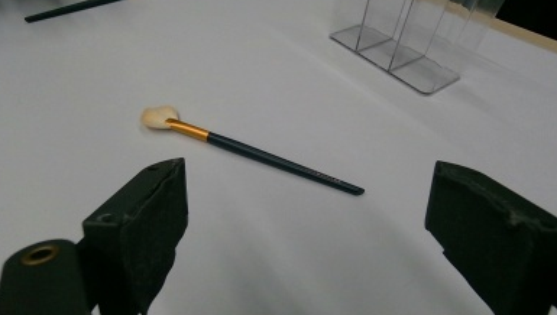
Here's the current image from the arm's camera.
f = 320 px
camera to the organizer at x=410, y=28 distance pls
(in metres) 0.252 metres
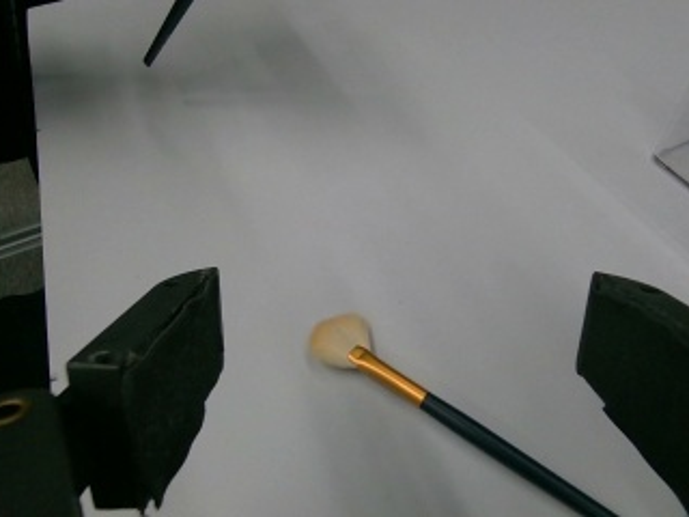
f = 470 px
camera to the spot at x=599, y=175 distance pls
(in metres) 0.248 metres
